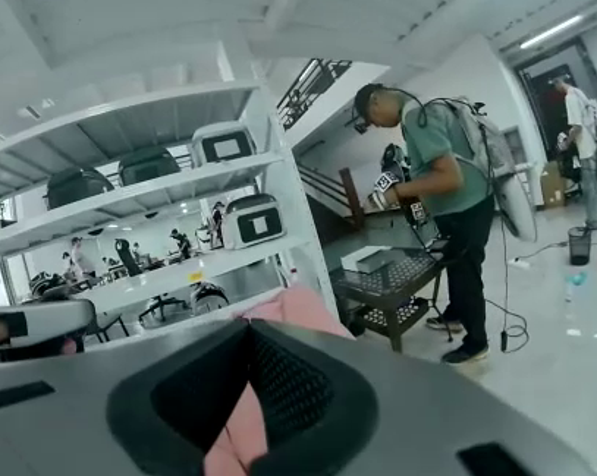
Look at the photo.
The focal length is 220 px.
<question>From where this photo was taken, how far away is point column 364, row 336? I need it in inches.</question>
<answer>69.3 inches.</answer>
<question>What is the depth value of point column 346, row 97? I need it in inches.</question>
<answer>About 136.7 inches.</answer>
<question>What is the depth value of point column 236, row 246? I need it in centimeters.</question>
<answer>Around 108.3 centimeters.</answer>
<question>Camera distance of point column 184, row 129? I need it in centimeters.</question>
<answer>About 118.7 centimeters from the camera.</answer>
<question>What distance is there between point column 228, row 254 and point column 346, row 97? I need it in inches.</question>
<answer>About 146.3 inches apart.</answer>
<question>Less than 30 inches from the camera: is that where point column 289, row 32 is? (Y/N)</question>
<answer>N</answer>
